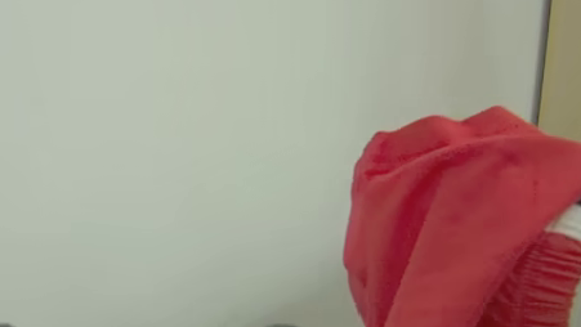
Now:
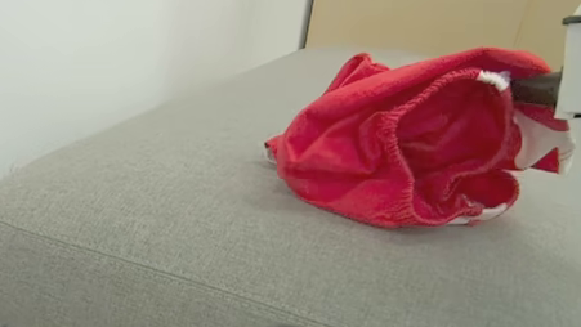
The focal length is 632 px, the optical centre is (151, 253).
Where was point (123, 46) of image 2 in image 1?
[323, 198]
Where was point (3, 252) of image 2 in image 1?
out of view
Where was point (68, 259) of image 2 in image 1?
out of view
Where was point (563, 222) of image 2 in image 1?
out of view
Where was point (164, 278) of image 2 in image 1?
out of view
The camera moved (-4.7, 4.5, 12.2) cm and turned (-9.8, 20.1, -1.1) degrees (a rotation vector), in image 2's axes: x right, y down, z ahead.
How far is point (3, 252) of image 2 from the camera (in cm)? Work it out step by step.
Same point in image 1: out of view, so can't triangulate
Depth by eye ≈ 50.8 cm
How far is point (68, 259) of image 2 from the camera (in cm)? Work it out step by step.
Same point in image 1: out of view, so can't triangulate
Depth by eye ≈ 47.9 cm
